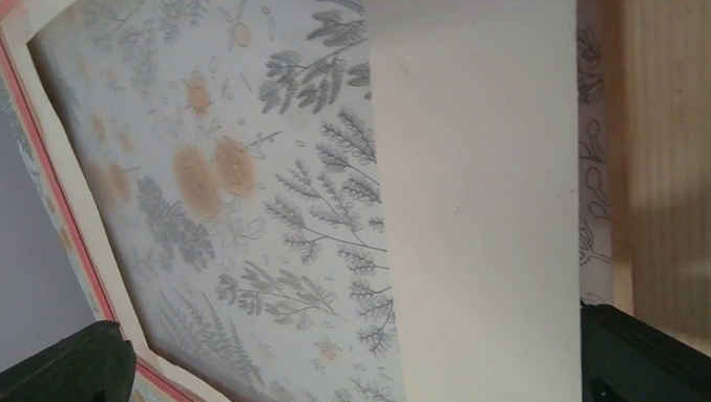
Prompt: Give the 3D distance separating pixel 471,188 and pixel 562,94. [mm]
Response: around 29 millimeters

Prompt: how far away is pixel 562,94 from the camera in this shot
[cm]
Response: around 9.1 centimeters

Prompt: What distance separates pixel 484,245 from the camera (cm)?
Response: around 11.0 centimeters

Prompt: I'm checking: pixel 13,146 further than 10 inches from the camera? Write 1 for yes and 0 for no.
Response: 1

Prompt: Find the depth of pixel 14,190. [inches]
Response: around 19.8 inches

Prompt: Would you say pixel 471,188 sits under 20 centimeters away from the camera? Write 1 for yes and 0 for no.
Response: 1

